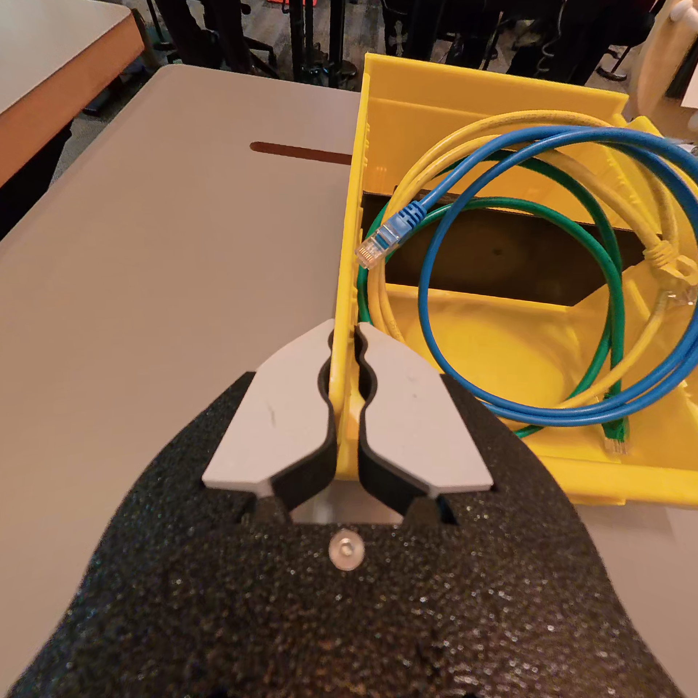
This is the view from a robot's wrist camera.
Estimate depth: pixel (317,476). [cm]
around 7.1 centimetres
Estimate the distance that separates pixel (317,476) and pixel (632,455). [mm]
around 224 millimetres
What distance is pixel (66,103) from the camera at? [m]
around 0.284 metres
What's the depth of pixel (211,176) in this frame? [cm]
around 29.6 centimetres
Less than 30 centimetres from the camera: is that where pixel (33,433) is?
yes
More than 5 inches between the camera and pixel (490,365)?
yes
